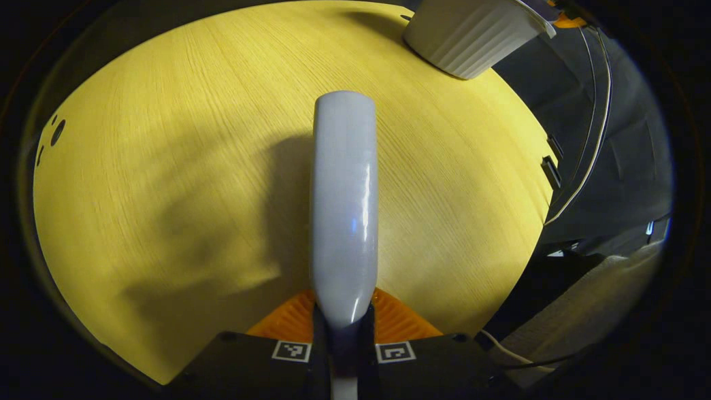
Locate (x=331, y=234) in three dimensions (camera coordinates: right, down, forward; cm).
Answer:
(-1.1, 1.7, 9.5)

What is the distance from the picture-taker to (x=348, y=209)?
0.097m

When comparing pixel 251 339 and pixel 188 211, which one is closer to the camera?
pixel 251 339

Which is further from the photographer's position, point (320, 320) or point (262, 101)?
point (262, 101)

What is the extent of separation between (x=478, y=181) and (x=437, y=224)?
8.4cm

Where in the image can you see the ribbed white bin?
[468, 25]

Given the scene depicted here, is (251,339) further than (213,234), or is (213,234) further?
(213,234)

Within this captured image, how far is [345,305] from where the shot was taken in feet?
0.298

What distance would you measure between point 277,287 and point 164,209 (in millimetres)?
116

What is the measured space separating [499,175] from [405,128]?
14.6 centimetres

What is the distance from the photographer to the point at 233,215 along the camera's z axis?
0.466ft

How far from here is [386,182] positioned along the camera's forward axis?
18.0 centimetres

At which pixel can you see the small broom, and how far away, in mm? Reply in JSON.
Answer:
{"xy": [345, 199], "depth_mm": 98}

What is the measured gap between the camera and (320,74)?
184mm

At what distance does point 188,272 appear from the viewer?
124 mm

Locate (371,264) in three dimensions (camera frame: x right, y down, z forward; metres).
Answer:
(0.008, 0.035, 0.097)

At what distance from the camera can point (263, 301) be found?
0.450 ft

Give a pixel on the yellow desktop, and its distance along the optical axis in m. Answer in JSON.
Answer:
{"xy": [183, 145], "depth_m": 0.136}

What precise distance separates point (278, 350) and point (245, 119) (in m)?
0.183

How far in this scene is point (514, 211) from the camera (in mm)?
230
